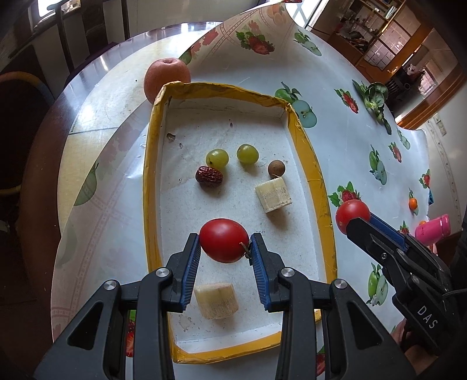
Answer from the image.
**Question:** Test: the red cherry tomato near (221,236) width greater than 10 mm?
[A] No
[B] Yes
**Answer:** B

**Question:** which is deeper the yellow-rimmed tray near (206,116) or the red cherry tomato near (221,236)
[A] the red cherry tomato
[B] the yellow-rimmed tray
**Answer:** B

